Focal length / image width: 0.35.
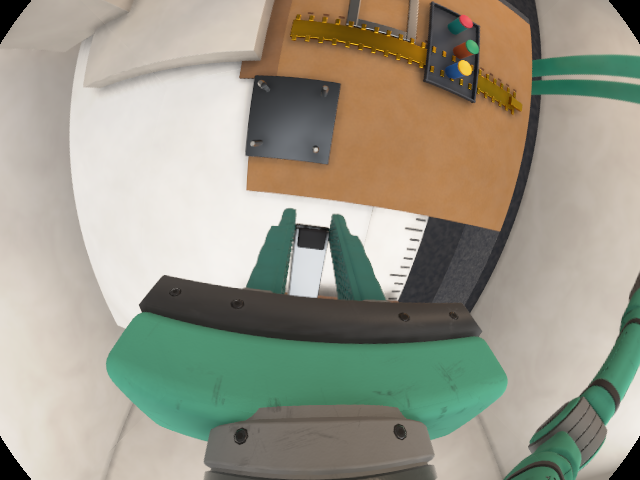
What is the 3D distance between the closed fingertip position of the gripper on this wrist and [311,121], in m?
0.283

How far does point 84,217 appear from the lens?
45.9cm

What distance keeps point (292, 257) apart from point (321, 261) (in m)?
0.027

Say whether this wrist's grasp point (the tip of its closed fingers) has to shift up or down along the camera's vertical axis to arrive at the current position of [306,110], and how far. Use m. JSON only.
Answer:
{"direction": "up", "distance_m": 0.233}

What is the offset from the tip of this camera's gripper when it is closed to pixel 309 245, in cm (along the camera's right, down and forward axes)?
(-0.2, 2.0, -1.6)

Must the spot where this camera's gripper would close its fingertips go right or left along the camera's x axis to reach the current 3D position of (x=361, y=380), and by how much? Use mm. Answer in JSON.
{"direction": "right", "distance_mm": 17}

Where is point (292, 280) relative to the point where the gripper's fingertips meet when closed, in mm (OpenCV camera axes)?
(-20, 55, 7)

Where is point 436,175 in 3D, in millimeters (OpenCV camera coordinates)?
(265, -147, 453)

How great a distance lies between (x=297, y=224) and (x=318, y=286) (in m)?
0.064

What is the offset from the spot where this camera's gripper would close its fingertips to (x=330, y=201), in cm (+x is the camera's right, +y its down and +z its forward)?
(2.9, -6.8, 27.8)

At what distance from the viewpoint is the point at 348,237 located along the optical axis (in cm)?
15.8

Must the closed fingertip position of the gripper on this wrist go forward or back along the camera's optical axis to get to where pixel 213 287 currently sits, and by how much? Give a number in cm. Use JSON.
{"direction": "back", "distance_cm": 13.3}

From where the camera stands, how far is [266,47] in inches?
12.82

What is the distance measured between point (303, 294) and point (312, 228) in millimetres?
73

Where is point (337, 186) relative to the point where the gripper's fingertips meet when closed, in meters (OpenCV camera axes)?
(0.043, -0.096, 0.254)

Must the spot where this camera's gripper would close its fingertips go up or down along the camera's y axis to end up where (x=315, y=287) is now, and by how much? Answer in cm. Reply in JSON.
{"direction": "down", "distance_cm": 6.2}

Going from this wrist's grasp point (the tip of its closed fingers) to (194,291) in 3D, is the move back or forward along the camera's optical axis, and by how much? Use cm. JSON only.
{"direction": "back", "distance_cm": 13.8}

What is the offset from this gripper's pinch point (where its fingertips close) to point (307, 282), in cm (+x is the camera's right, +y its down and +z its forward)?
(-0.5, 5.7, 0.8)

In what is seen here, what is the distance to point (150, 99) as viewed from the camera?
0.351 m

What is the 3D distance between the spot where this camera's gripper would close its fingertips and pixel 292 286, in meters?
0.065
